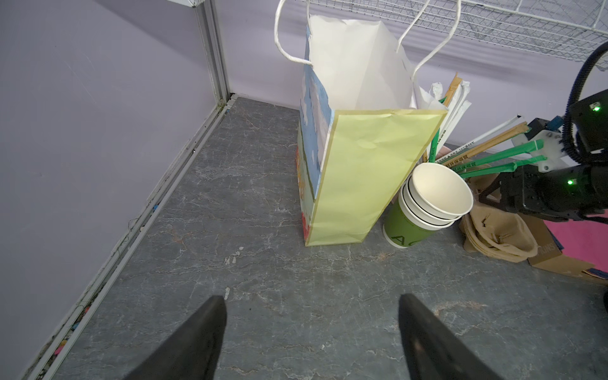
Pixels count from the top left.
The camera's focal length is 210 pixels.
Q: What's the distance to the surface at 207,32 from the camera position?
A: 51 centimetres
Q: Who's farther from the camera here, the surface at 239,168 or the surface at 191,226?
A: the surface at 239,168
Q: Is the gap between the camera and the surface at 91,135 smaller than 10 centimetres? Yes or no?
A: no
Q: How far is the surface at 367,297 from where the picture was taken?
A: 35 centimetres
